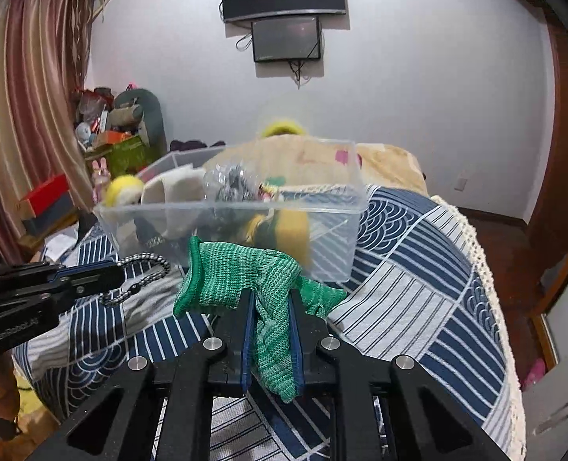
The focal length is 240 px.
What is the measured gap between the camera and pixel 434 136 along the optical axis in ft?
4.17

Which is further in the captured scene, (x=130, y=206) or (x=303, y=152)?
(x=303, y=152)

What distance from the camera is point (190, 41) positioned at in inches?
45.89

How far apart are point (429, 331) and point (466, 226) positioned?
6.39 inches

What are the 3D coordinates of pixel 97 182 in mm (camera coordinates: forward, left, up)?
(848, 836, 227)

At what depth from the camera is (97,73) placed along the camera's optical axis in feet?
4.20

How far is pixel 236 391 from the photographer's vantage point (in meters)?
0.06

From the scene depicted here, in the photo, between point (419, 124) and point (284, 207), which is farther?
point (419, 124)

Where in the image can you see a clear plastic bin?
[329,222]

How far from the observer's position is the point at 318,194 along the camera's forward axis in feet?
1.03

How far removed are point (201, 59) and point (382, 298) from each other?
5.592ft

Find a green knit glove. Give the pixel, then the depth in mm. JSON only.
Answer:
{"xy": [250, 277], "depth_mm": 119}

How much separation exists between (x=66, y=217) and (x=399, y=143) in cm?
190.5

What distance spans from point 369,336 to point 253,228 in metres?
0.11

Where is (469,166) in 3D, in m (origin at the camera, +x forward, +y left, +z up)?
(1.303, -1.313, 0.454)

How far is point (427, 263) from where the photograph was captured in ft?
0.58

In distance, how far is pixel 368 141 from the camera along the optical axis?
1406 millimetres

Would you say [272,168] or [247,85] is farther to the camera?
[247,85]

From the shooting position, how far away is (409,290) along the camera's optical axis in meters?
0.16
